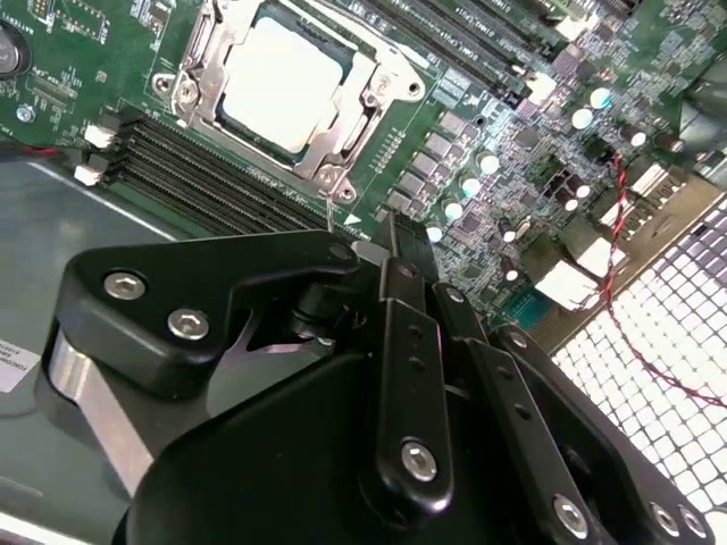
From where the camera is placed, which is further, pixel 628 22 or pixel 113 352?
pixel 628 22

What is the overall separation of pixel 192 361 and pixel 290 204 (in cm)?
15.6

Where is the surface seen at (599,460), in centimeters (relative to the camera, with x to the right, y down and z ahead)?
(4.9, 3.9, 9.1)

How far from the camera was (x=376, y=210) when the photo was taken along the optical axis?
215 millimetres

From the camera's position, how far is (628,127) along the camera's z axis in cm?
18.6

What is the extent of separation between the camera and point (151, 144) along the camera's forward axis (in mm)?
206

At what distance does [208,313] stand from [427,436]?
0.135ft

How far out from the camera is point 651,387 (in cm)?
15.5

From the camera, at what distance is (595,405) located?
10.4 cm

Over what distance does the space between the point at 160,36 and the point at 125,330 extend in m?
0.166

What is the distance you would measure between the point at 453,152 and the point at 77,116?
17.3cm

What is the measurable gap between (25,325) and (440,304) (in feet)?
0.456

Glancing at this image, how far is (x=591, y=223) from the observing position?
198 millimetres

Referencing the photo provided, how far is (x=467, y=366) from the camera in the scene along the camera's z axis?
98 millimetres

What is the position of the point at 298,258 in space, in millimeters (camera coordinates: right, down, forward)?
(-15, -3, 104)

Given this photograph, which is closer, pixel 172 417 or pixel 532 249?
pixel 172 417

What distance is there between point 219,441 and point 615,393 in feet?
0.518

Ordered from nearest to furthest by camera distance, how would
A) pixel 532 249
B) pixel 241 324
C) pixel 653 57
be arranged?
pixel 241 324, pixel 653 57, pixel 532 249

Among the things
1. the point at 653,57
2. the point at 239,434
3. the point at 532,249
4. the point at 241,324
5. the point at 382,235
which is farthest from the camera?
the point at 532,249

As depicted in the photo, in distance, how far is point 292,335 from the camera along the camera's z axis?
4.32 inches

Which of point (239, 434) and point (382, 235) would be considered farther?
point (382, 235)

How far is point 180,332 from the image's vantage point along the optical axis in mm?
70

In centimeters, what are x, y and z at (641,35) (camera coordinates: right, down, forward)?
(10.8, -9.1, 17.3)
